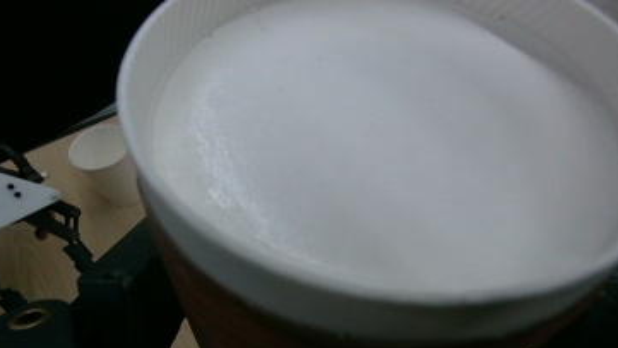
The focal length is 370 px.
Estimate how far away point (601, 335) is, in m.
0.065
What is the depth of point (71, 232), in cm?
35.6
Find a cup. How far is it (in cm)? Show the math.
Location: (100, 158)
Opposite edges: (89, 127), (116, 205)
Span in pixels = √((116 - 89)² + (205 - 127)²) = 83 px
True span ≈ 10.5 cm
Distance = focal length · true span / span in pixels = 370 · 10.5 / 83 = 46.8 cm
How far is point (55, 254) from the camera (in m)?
0.463
